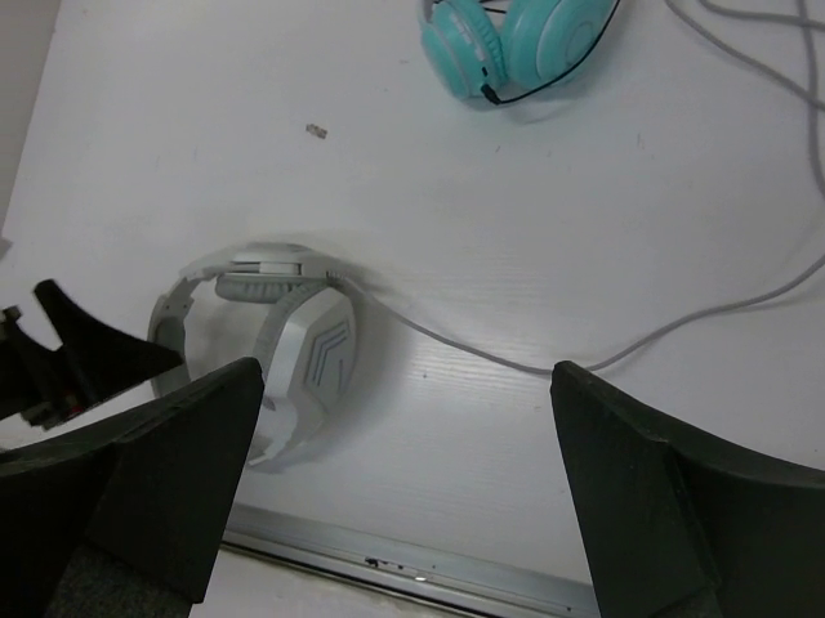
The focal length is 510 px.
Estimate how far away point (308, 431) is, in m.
0.415
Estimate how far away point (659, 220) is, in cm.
38.5
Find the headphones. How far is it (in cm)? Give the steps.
Pixel: (548, 37)
Edge pixels: (426, 52), (591, 52)
Span in pixels = 591 − 426 = 165 px
Real span ≈ 13.4 cm
Depth = focal length × real span ÷ span in pixels = 510 × 13.4 ÷ 165 = 41.4 cm
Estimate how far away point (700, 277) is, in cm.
36.6
